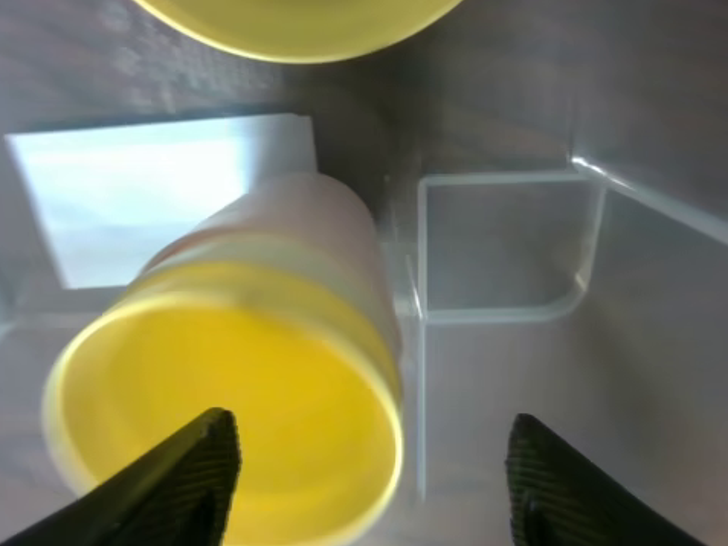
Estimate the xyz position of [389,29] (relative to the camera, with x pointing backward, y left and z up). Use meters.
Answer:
(-0.121, -0.006, 0.060)

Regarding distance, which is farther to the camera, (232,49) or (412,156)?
(412,156)

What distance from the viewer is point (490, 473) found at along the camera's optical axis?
29.1 cm

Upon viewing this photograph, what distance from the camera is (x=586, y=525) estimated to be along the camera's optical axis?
0.226 feet

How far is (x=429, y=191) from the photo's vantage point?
211 mm

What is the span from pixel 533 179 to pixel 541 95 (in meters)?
0.034

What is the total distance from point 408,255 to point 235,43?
127 millimetres

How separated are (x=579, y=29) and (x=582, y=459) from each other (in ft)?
0.539

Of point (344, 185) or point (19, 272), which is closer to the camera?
point (344, 185)

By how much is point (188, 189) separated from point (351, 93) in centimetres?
8.1

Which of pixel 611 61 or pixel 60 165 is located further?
pixel 60 165

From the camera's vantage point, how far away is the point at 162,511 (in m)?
0.076

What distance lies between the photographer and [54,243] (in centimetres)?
22.6

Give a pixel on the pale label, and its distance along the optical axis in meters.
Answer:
(144,191), 0.212 meters

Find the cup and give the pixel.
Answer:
(234, 403)

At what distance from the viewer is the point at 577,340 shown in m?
0.245

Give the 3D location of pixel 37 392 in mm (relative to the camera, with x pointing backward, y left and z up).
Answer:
(-270, 179, -66)

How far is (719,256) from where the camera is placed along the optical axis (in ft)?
0.729

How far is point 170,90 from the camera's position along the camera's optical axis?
0.636 ft
